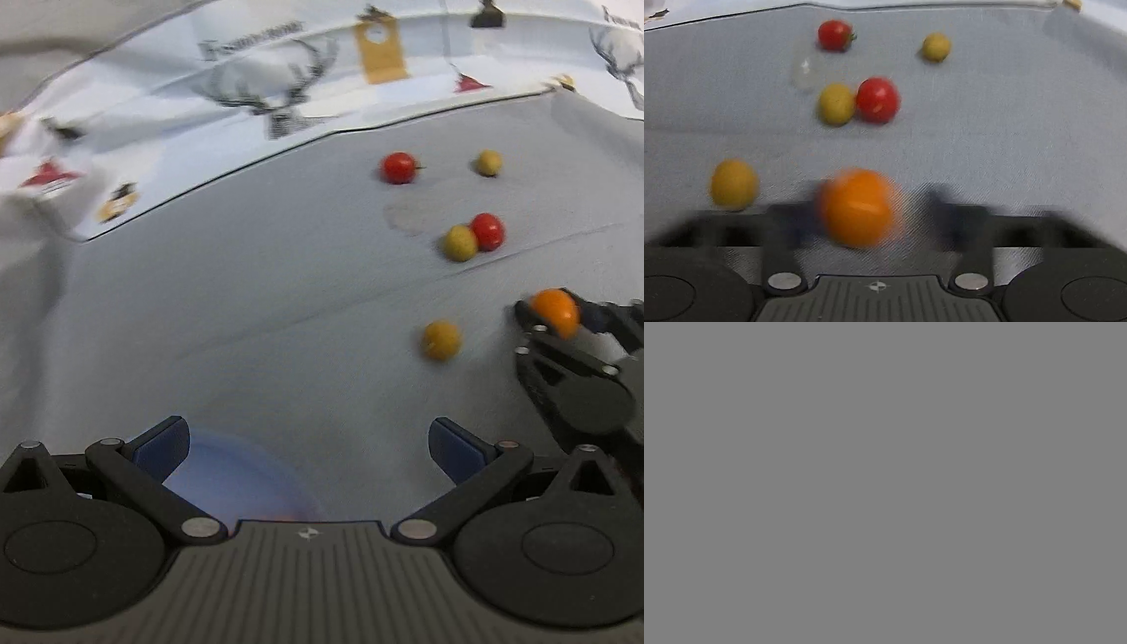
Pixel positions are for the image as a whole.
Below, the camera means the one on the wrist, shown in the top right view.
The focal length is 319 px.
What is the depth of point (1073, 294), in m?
0.05
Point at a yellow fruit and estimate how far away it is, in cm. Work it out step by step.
Pixel: (836, 104)
Endpoints: (833, 125), (840, 83)
Apparent size = √((840 − 833)² + (125 − 83)²) = 43 px
Physical size ≈ 3.0 cm
Depth = focal length × physical size / apparent size = 319 × 3.0 / 43 = 22.3 cm
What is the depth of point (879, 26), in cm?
33.0
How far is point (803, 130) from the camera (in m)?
0.21
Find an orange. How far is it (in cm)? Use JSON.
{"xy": [858, 207], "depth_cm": 11.9}
